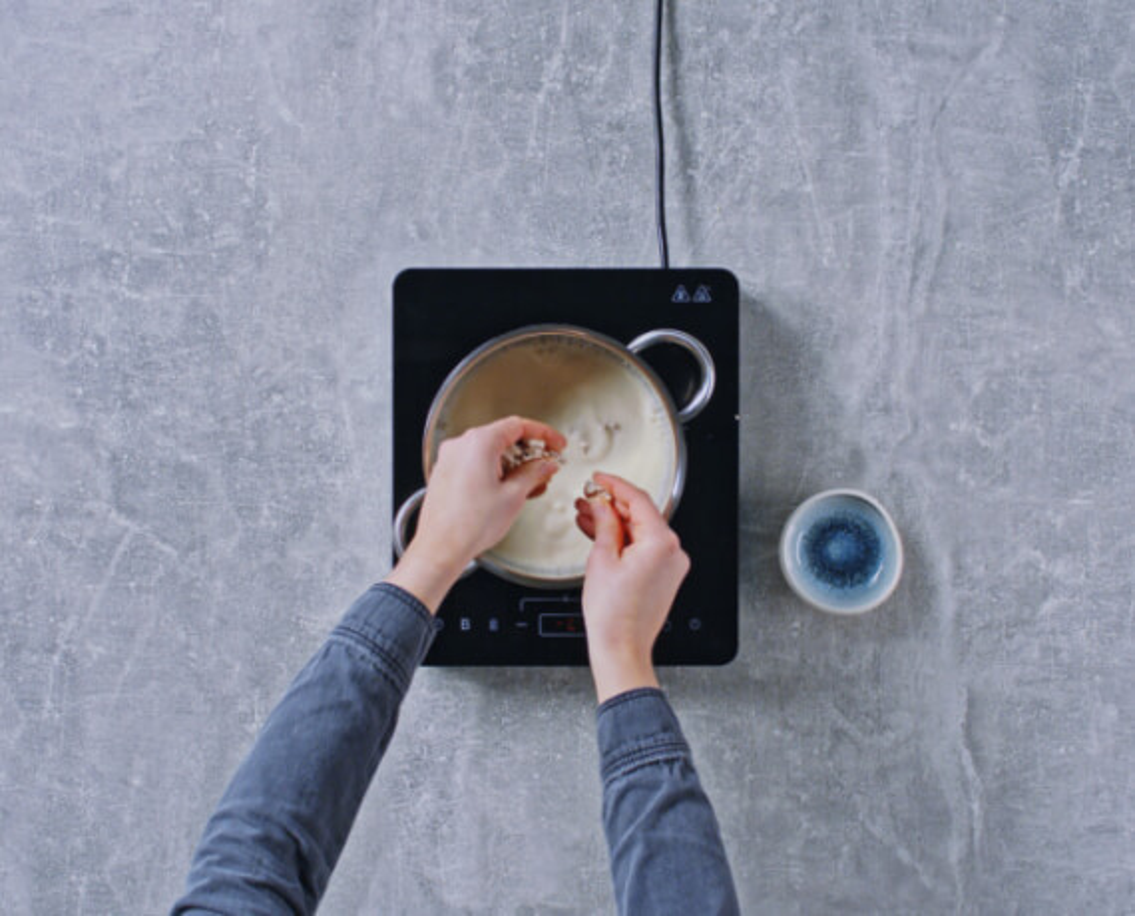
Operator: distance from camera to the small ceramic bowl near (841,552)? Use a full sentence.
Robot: Looking through the camera, the small ceramic bowl near (841,552) is about 48.4 inches away.
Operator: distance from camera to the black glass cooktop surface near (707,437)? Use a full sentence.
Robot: Looking through the camera, the black glass cooktop surface near (707,437) is about 47.8 inches away.
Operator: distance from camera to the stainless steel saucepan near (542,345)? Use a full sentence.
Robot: Looking through the camera, the stainless steel saucepan near (542,345) is about 46.4 inches away.
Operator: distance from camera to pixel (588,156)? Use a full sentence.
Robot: Looking through the camera, pixel (588,156) is about 49.9 inches away.
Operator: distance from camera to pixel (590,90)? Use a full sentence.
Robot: Looking through the camera, pixel (590,90) is about 49.9 inches away.
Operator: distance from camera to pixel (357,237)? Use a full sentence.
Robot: Looking through the camera, pixel (357,237) is about 49.8 inches away.
